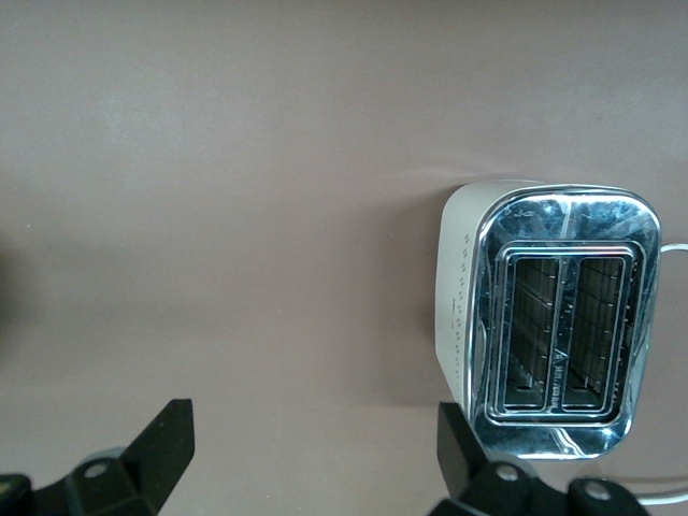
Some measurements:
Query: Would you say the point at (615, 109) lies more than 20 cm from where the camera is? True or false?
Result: True
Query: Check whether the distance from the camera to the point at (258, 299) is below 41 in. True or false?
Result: True
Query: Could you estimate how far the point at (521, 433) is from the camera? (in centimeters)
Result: 37.0 cm
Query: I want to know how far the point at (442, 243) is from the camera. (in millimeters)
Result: 482 mm
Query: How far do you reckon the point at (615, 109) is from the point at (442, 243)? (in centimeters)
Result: 25.5 cm
